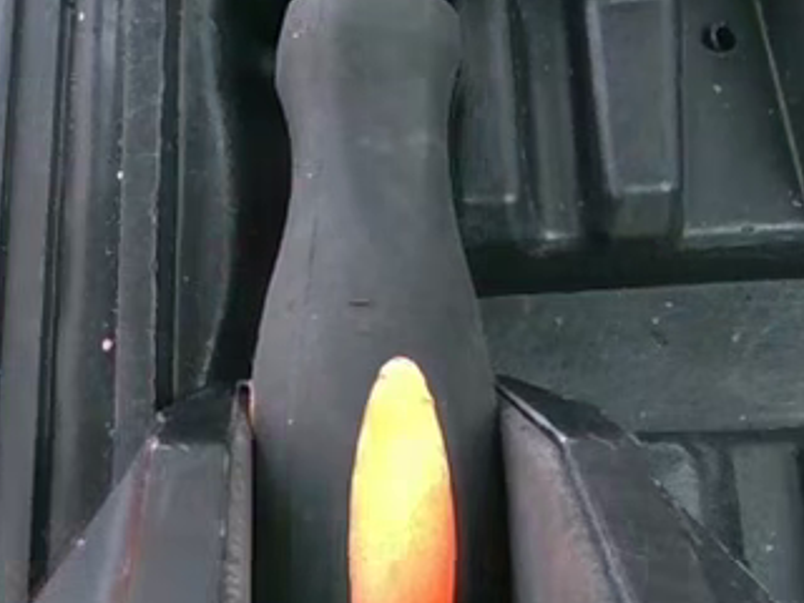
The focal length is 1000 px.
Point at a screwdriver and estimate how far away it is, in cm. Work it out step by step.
Location: (375, 589)
Opposite edges: (262, 335), (481, 335)
Size in pixels = 481 - 262 = 219 px
True size ≈ 1.8 cm
Depth = focal length × true size / size in pixels = 1000 × 1.8 / 219 = 8.2 cm
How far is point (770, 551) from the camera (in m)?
0.10
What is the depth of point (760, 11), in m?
0.11
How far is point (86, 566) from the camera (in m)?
0.07
